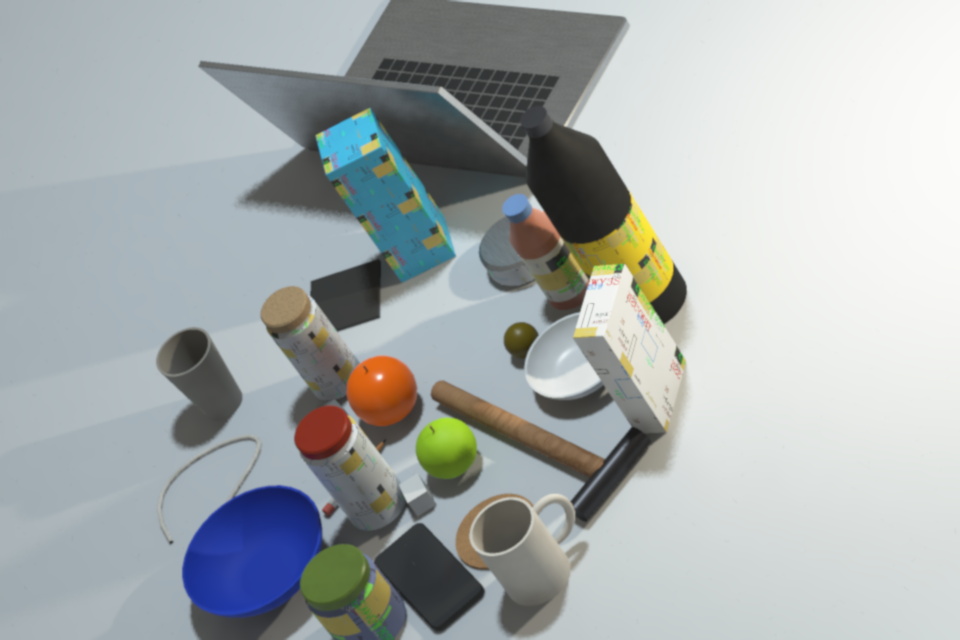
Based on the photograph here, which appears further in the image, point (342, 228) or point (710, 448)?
point (342, 228)

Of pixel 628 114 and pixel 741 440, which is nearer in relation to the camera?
pixel 741 440

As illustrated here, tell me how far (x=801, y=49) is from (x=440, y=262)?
474 mm

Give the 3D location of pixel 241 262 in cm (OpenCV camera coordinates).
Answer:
(-28.1, -6.8, 433.6)

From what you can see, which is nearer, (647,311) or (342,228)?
(647,311)

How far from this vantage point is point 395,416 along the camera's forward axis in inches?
158.41

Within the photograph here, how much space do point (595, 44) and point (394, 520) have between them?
0.67 metres

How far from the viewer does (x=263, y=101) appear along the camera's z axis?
168.60 inches

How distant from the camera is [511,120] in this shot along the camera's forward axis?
426.7 cm

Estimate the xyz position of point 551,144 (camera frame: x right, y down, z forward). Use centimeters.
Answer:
(7.4, -18.1, 380.3)

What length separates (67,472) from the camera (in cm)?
423.8

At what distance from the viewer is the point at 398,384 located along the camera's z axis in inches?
158.01

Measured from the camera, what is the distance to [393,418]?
4.03 meters

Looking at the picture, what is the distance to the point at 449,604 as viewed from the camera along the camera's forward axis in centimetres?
384.4

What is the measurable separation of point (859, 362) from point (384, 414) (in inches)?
21.22

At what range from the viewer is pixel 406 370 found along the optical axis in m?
4.03

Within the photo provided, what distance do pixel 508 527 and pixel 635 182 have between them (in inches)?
20.01
